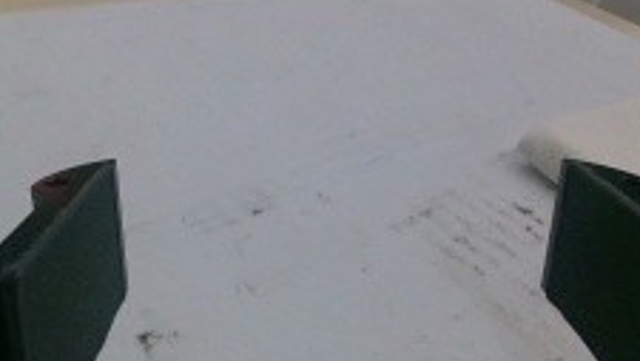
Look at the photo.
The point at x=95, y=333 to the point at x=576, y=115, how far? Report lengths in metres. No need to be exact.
Approximately 0.34 metres.

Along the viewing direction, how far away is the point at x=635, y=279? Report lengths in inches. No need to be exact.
Approximately 3 inches.

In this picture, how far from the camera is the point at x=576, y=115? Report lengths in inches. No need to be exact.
Approximately 15 inches.

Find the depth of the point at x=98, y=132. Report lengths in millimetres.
Approximately 269 millimetres.

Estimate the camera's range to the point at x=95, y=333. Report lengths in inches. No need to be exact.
Approximately 4 inches.

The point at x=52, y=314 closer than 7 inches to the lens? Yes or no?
Yes.

